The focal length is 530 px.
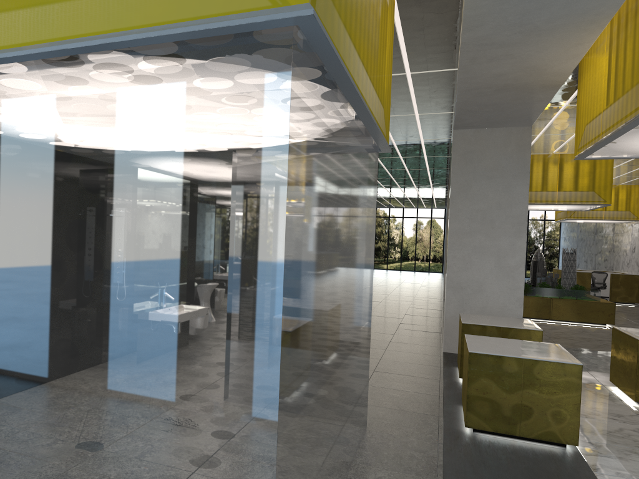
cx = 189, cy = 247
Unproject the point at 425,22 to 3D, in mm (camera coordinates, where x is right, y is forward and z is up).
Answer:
(3533, 7952, 3359)

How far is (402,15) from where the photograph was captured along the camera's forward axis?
7.74 metres

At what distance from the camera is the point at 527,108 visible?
10591 mm

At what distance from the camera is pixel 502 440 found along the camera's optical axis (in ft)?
23.5

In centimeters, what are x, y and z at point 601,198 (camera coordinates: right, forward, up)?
(1385, 1793, 167)

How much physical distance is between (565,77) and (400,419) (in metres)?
6.08

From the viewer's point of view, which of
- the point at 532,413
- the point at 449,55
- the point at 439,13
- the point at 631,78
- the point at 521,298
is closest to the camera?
the point at 631,78

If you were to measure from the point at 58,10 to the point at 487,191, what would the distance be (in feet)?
38.5

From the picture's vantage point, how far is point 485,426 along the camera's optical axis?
721 centimetres

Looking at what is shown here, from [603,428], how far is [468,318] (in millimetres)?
3075

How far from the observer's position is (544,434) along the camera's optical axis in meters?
6.91

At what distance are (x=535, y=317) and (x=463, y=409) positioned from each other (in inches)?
543

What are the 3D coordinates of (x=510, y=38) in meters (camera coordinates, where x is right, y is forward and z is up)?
(4.26, 7.06, 2.77)

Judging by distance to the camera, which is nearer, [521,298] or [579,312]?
[521,298]

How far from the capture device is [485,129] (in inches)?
492

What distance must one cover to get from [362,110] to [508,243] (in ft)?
30.3

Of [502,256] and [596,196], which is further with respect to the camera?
[596,196]

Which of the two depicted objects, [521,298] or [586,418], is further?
[521,298]

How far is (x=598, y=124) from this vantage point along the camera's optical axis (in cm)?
772

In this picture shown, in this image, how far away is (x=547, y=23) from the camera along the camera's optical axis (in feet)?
21.5

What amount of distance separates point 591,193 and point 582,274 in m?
11.3

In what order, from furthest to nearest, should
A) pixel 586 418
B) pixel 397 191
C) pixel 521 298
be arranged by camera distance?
pixel 397 191 → pixel 521 298 → pixel 586 418

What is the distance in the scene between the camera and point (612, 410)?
870cm
